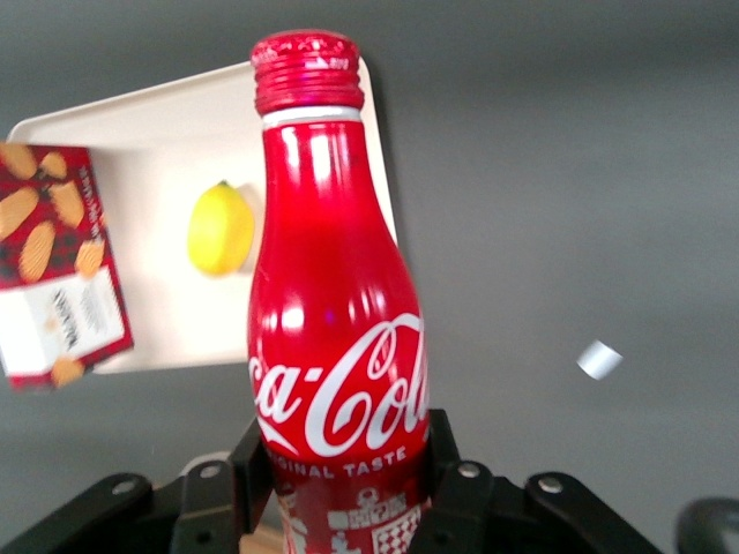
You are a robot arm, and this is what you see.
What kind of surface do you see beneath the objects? A plain gray surface
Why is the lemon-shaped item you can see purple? It isn't purple; the lemon-shaped item is yellow.
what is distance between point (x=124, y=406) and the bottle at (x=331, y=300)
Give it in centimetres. around 50.7 centimetres
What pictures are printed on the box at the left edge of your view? The box is printed with pictures of golden-brown, ridged biscuits or snacks.
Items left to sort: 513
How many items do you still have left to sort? I still have 513 items left to sort.
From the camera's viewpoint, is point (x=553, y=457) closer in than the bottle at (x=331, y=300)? no
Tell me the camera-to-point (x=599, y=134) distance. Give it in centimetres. around 34.5 centimetres
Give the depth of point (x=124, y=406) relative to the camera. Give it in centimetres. around 50.0 centimetres
